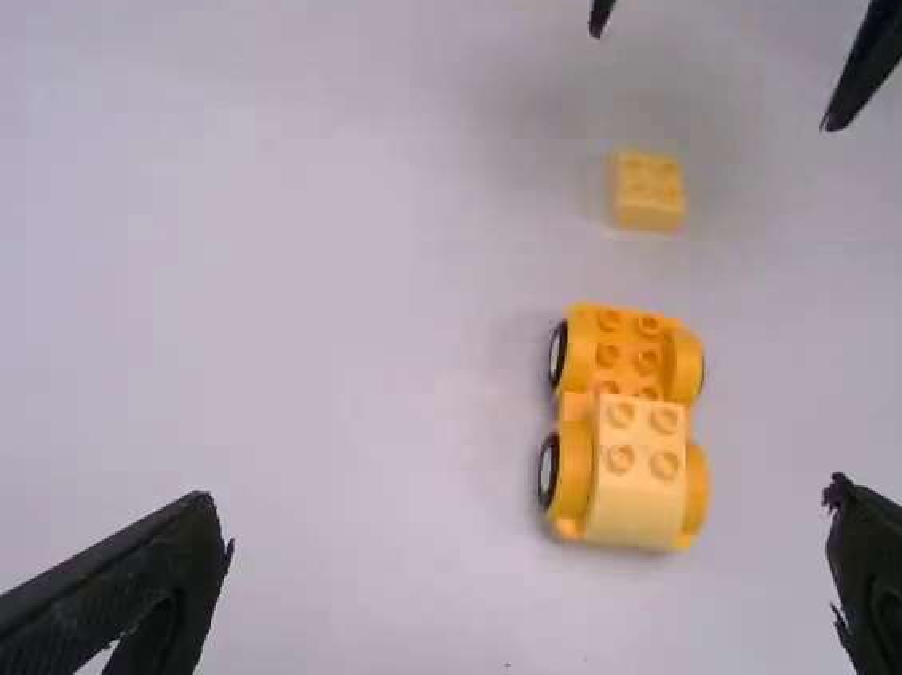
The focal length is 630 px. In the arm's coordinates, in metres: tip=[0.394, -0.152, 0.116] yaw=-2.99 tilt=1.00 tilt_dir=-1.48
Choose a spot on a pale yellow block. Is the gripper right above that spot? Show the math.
Pale yellow block: at (642, 468)
Where the gripper would land: (489, 609)
Offset right in the picture ≈ 0.050 m
Offset up in the picture ≈ 0.042 m
Picture right, in the arm's axes = (cos(yaw), sin(yaw)) = (cos(-2.99), sin(-2.99)) = (-0.989, -0.151)
Picture up, in the arm's axes = (-sin(yaw), cos(yaw)) = (0.151, -0.989)
Move = offset right × picture right + offset up × picture up = 0.050 × (-0.989, -0.151) + 0.042 × (0.151, -0.989) = (-0.043, -0.049) m
Target = tip + move = (0.394, -0.152) + (-0.043, -0.049) = (0.351, -0.201) m
Distance to move = √((-0.043)² + (-0.049)²) = 0.065 m
Lined up (within 0.02 m)? 0.065 ≥ 0.02, so no
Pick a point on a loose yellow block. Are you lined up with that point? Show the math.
Loose yellow block: at (650, 189)
Where the gripper would land: (489, 609)
Offset right in the picture ≈ 0.074 m
Offset up in the picture ≈ 0.187 m
Picture right, in the arm's axes = (cos(yaw), sin(yaw)) = (cos(-2.99), sin(-2.99)) = (-0.989, -0.151)
Picture up, in the arm's axes = (-sin(yaw), cos(yaw)) = (0.151, -0.989)
Move = offset right × picture right + offset up × picture up = 0.074 × (-0.989, -0.151) + 0.187 × (0.151, -0.989) = (-0.045, -0.196) m
Target = tip + move = (0.394, -0.152) + (-0.045, -0.196) = (0.349, -0.348) m
Distance to move = √((-0.045)² + (-0.196)²) = 0.201 m
Lined up (within 0.02 m)? 0.201 ≥ 0.02, so no
